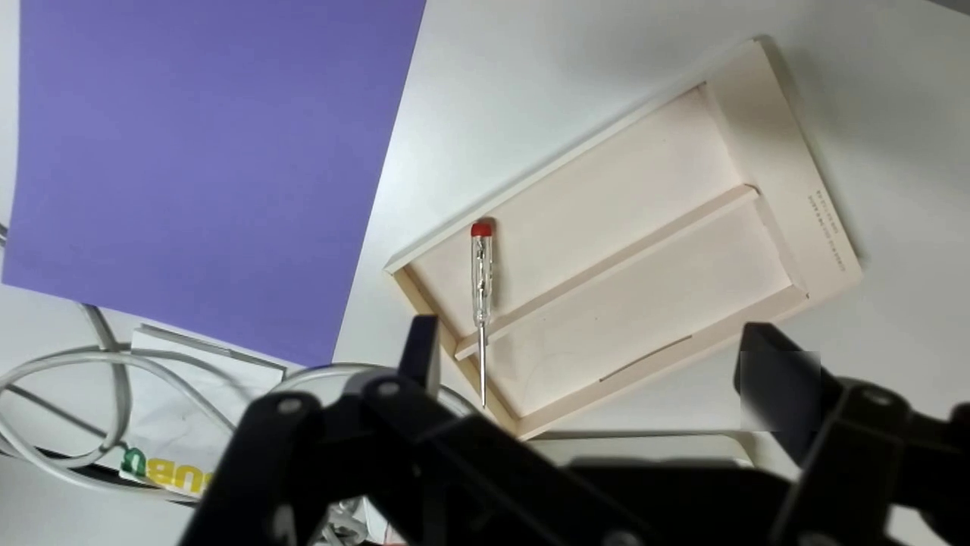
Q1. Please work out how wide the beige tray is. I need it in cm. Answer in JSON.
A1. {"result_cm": 18.7}

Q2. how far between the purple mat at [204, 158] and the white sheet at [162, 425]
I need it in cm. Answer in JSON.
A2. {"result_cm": 24.6}

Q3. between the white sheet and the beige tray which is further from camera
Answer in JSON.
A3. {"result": "white sheet"}

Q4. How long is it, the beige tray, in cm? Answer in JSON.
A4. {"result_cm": 28.7}

